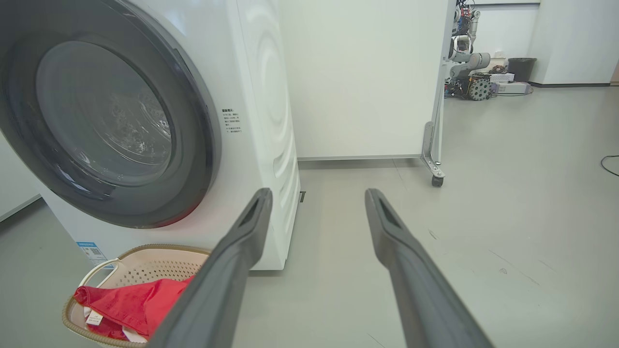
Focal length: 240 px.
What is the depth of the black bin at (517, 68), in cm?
241.0
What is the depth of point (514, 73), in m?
2.403
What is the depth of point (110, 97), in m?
0.485
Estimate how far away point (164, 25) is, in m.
0.379
